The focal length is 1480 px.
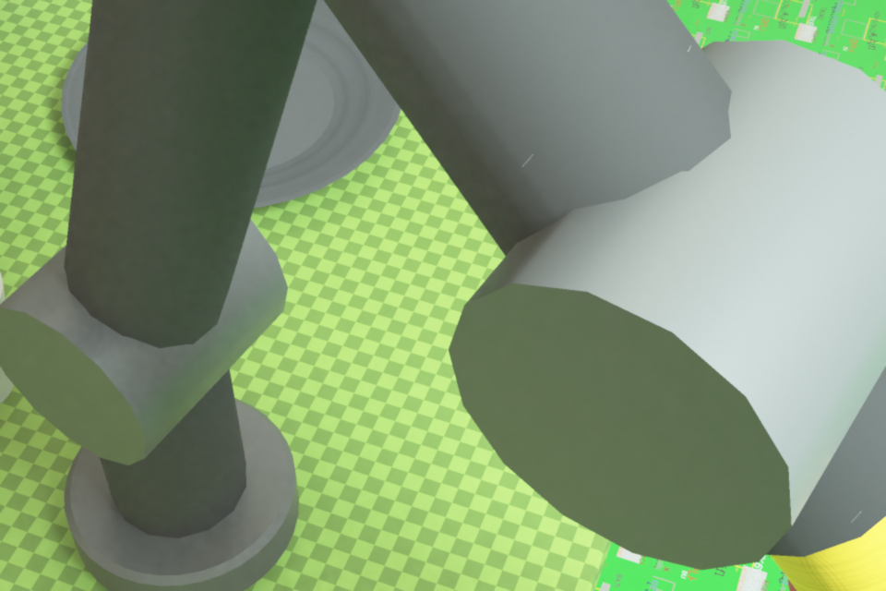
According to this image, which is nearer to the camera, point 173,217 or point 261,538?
point 173,217

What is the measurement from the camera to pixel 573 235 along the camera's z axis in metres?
0.36

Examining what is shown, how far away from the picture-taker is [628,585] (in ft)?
5.91

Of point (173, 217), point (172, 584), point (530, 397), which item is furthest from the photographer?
point (172, 584)

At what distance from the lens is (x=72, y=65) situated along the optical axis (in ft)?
3.52

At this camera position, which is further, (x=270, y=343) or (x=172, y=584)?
(x=270, y=343)

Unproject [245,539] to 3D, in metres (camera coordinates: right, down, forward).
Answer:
(-0.108, 0.133, 0.803)

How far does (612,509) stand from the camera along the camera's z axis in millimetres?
397

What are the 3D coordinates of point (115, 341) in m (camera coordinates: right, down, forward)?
(-0.145, 0.020, 0.655)

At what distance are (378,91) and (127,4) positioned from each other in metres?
0.59

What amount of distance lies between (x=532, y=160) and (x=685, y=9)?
221.9cm

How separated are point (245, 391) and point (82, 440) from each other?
0.20 metres

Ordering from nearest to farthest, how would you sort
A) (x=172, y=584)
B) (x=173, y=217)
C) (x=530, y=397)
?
(x=530, y=397), (x=173, y=217), (x=172, y=584)

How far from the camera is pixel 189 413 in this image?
0.73 metres

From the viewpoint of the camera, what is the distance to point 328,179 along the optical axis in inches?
39.34

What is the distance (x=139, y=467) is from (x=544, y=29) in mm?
453

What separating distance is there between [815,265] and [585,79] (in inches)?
2.84

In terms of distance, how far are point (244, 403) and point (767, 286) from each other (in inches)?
21.87

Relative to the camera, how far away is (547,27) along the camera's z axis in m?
0.37

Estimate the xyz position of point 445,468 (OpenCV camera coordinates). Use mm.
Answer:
(1, 103, 875)

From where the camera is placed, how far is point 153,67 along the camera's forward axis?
49.7 cm

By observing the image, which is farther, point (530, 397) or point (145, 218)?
point (145, 218)

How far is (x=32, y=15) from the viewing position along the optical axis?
1.14 meters
